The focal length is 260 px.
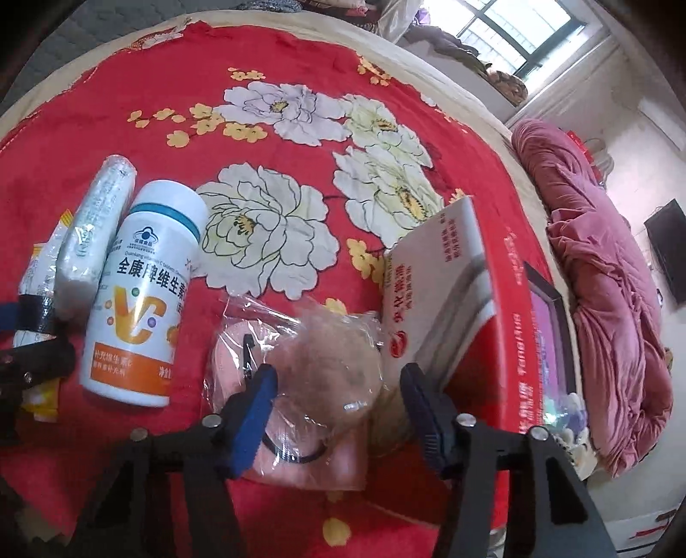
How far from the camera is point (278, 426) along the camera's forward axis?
0.110m

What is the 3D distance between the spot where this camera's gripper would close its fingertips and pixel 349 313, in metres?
0.046

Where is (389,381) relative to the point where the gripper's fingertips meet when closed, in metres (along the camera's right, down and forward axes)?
(0.026, 0.010, 0.014)

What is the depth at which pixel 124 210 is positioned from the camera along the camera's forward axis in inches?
3.60

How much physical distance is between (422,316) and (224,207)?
5.59 inches

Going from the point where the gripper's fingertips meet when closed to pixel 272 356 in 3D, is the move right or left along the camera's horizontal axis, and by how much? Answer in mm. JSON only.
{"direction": "left", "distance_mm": 33}

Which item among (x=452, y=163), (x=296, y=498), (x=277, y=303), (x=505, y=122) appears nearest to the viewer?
(x=296, y=498)

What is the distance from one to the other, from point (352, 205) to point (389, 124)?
0.215 m

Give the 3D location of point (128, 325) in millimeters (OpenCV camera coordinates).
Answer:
(-85, 10, 80)

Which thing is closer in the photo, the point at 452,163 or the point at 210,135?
the point at 210,135

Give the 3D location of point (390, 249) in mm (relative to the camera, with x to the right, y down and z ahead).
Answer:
(38, -38, 192)

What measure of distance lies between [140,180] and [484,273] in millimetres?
229

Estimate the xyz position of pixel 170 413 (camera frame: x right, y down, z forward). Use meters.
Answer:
(-0.084, 0.056, 0.102)

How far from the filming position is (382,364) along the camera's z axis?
0.505 feet

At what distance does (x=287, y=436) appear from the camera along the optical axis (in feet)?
0.359

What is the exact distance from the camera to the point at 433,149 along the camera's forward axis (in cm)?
33.9

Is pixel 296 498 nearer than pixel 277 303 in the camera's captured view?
Yes

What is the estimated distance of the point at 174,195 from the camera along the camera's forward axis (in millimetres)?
106

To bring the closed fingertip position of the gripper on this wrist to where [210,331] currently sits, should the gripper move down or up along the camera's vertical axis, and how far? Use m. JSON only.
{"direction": "up", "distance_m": 0.020}

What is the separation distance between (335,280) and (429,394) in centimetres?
10.1

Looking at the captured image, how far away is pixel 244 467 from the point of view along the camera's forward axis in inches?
2.51

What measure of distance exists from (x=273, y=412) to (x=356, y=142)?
27.6 centimetres

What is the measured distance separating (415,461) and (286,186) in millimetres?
195

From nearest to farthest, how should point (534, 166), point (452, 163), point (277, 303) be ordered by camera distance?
1. point (277, 303)
2. point (452, 163)
3. point (534, 166)

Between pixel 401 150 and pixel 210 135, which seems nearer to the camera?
pixel 210 135

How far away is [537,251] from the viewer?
382 mm

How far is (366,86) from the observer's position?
1.131 feet
